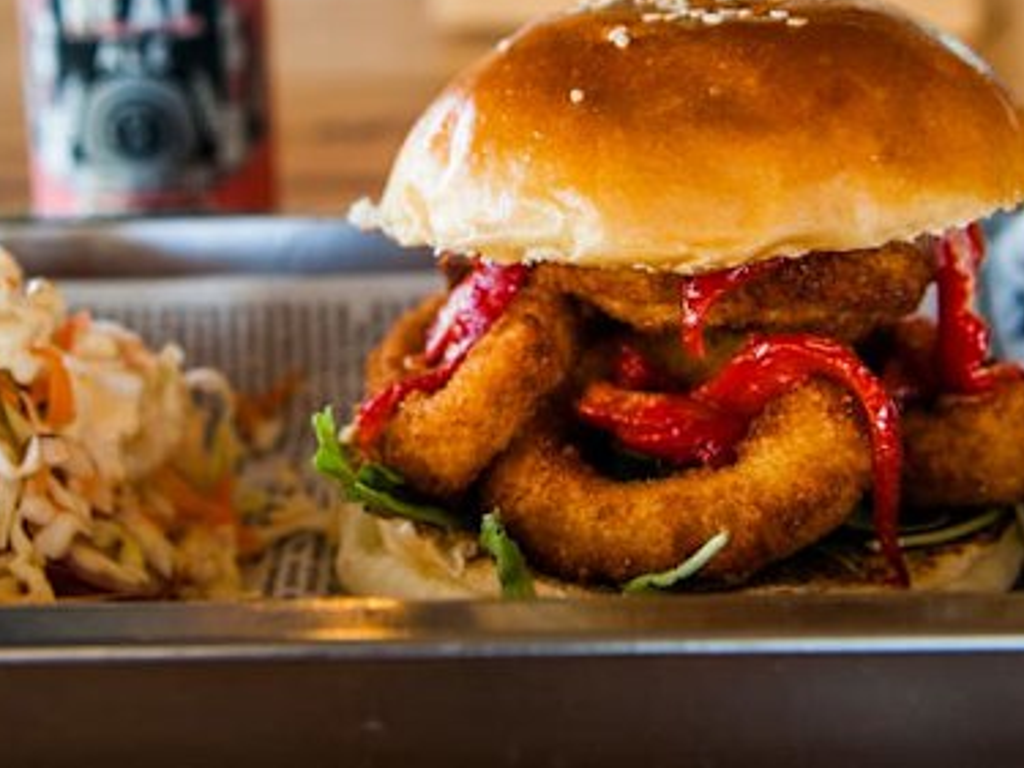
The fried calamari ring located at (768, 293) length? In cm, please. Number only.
6.0
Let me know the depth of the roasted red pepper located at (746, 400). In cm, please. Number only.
45.2
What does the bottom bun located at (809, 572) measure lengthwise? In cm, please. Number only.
10.8
